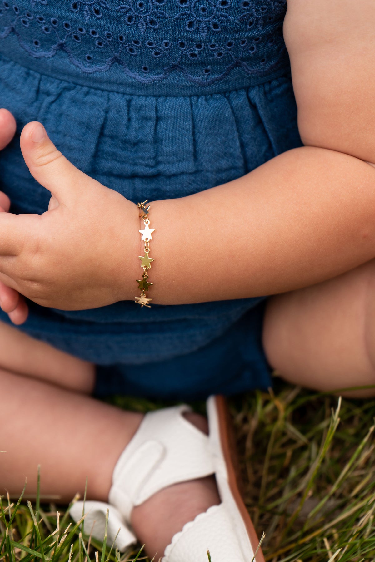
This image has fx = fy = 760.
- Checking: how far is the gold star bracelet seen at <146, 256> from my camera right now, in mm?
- About 293 millimetres from the camera.
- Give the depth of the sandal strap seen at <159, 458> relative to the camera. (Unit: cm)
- That's 34.8 centimetres.
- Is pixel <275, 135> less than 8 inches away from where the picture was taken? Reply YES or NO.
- NO
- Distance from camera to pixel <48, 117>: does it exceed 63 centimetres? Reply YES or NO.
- NO
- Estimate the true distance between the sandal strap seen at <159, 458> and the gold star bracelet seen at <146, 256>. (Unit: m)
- Roughly 0.106 metres in a straight line.
